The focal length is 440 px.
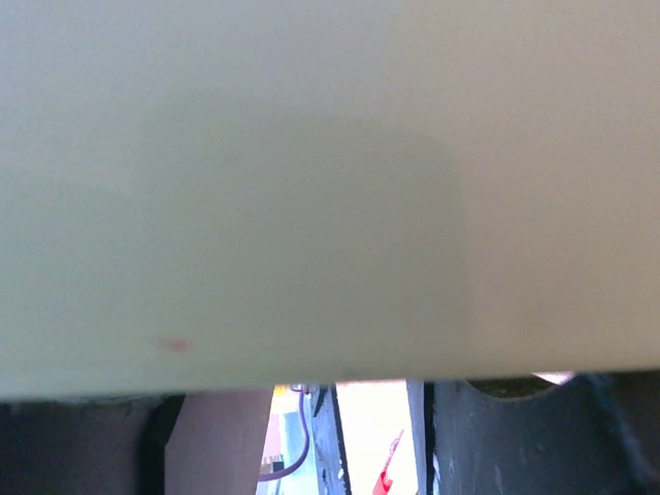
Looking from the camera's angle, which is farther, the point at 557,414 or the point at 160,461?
the point at 160,461

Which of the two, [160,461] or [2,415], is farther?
[160,461]

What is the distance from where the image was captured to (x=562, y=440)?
0.035 m

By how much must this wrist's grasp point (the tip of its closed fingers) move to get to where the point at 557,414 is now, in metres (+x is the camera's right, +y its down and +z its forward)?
(0.015, -0.003, -0.114)

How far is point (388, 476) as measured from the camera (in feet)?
0.843

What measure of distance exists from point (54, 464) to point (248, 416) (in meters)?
0.060

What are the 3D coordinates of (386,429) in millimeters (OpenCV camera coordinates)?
(38, 121, 292)

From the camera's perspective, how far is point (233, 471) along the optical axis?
9.1 cm

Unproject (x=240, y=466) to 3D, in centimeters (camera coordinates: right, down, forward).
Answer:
(-1.9, 4.7, 9.6)

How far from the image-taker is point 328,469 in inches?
18.35

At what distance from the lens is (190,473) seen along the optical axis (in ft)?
0.231

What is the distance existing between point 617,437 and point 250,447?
0.293 feet

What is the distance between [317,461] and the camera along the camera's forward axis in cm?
53.3

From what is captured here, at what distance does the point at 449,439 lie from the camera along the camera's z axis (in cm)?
6.4

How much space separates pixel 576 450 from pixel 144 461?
2.04 inches

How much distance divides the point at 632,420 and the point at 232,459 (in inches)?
3.12

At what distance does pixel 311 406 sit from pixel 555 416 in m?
0.569

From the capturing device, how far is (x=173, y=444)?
0.063m

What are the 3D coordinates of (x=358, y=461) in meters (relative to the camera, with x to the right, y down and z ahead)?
(0.024, 0.177, 0.365)

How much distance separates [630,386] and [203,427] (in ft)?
0.210

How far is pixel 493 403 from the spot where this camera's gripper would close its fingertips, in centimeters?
10.9

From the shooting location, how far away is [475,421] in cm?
4.7
